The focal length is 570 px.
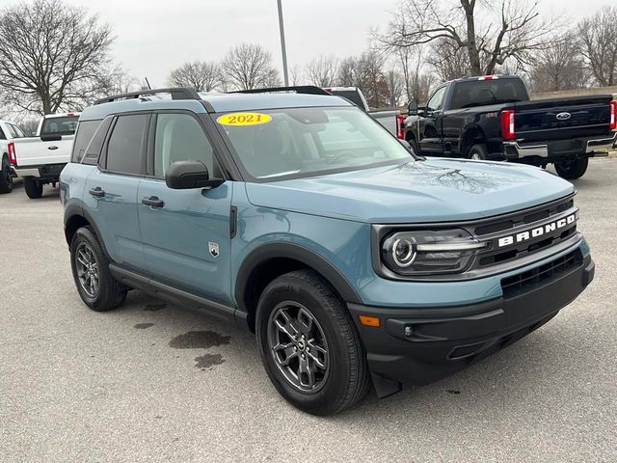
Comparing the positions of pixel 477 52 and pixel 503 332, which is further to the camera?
pixel 477 52

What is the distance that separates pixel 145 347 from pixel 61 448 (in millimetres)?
1373

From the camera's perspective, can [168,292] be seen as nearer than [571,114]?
Yes

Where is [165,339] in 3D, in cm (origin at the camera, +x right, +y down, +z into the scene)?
(-114, 85, 455)

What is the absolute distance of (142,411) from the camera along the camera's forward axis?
11.1ft

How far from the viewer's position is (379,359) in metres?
2.78

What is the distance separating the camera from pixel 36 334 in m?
4.80

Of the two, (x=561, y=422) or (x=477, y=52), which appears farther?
(x=477, y=52)

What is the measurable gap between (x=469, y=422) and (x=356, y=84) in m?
60.5

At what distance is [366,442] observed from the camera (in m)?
2.91

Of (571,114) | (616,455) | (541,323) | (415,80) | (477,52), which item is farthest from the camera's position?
(415,80)

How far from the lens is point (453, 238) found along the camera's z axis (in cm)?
271

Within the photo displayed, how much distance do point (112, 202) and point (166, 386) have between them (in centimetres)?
171

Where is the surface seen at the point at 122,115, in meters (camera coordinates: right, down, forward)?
(-1.55, -0.97, 4.79)

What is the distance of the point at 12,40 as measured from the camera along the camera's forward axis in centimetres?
3412

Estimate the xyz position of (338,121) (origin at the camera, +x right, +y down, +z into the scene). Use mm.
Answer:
(230, -837, 4344)

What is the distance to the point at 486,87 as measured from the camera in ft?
36.6

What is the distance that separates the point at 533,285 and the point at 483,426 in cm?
77

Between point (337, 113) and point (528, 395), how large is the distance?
95.4 inches

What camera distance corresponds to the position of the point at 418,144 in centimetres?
1258

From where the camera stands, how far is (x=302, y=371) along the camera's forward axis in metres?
3.25

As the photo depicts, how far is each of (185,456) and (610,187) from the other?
30.9 ft

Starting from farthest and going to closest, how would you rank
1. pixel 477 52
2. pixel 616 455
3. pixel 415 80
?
pixel 415 80 → pixel 477 52 → pixel 616 455
